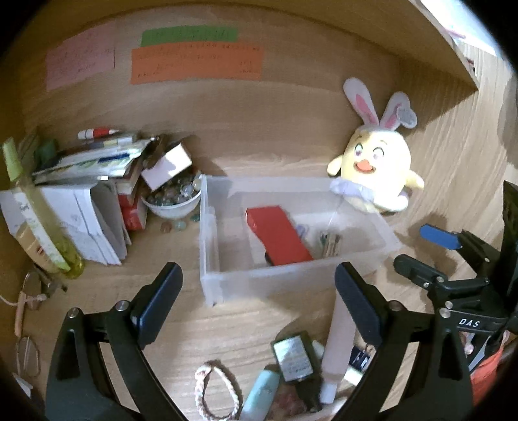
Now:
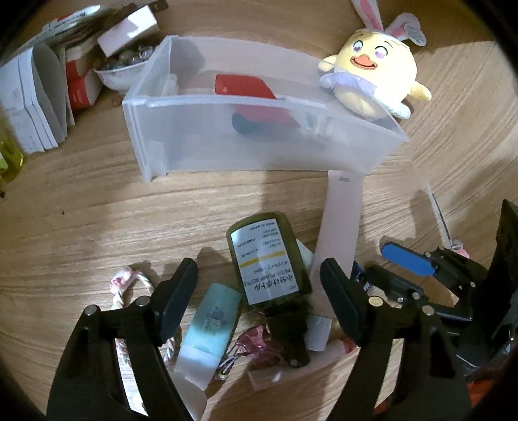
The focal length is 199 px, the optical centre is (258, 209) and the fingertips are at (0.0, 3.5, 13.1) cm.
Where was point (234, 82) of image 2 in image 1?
[261, 215]
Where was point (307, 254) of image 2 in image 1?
[320, 349]
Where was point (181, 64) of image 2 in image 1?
[215, 195]
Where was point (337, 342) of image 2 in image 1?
[341, 398]
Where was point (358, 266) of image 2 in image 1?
[358, 348]
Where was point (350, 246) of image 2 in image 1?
[349, 340]
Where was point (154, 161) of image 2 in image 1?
[216, 297]
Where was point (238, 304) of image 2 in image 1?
[278, 381]
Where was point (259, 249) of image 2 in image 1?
[290, 353]
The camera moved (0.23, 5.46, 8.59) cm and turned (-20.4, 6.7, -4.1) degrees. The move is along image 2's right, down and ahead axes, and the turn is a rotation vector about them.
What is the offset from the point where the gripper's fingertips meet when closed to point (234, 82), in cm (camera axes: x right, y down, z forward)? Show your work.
Match in image 1: (261, 215)
Lens distortion: too large to triangulate
Depth by eye ~ 18.9 cm
Right of the camera ~ -2.7 cm
Down from the camera ~ -14.2 cm
Offset = (right, down, depth) - fingertips = (-2.7, -14.2, 18.9) - (0.0, 3.5, 13.1) = (-2.7, -17.7, 5.8) cm
Would closing now pinch that exact spot? no
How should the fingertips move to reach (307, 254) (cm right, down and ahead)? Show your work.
Match in image 1: (320, 349)
Lens distortion: too large to triangulate
Depth by eye ~ 13.2 cm
Right of the camera = (x - centre x) * depth / focal length = (307 - 258) * 13.2 / 199 = 3.3 cm
Down from the camera = (y - centre y) * depth / focal length = (254 - 209) * 13.2 / 199 = 3.0 cm
Offset = (right, down, depth) - fingertips = (3.3, 3.0, 13.2) - (0.0, 3.5, 13.1) = (3.3, -0.5, 0.1) cm
Would closing now pinch that exact spot? maybe
